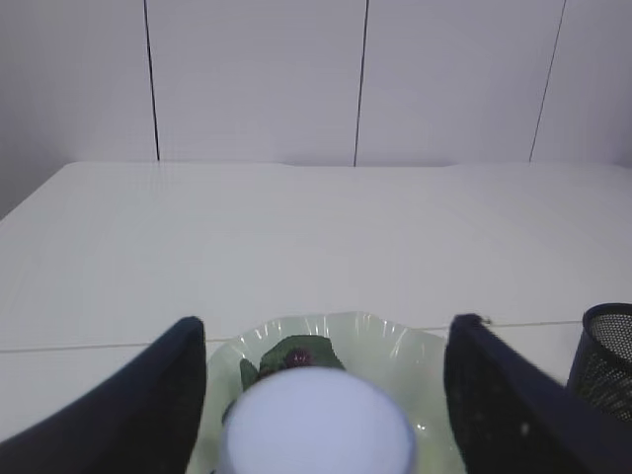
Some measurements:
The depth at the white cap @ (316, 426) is 8.9 cm.
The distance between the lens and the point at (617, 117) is 98.4 cm.
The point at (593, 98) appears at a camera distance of 96.1 cm.
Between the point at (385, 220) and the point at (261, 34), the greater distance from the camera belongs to the point at (261, 34).
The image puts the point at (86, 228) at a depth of 64.5 cm.
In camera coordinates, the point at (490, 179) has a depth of 90.5 cm.
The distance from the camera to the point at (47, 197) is 73.8 cm.
